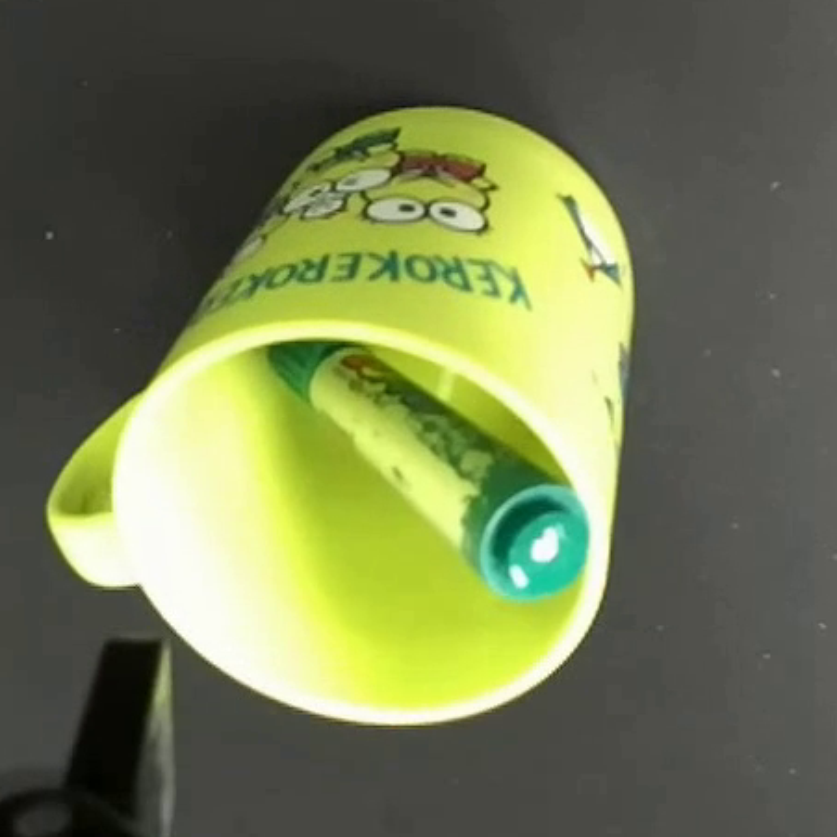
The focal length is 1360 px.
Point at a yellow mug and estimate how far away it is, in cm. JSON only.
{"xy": [433, 249], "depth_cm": 23.1}
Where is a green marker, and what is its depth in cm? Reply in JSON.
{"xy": [507, 515], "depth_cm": 21.2}
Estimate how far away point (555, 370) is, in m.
0.22
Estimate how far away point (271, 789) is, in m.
0.43
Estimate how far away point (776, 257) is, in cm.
28.4
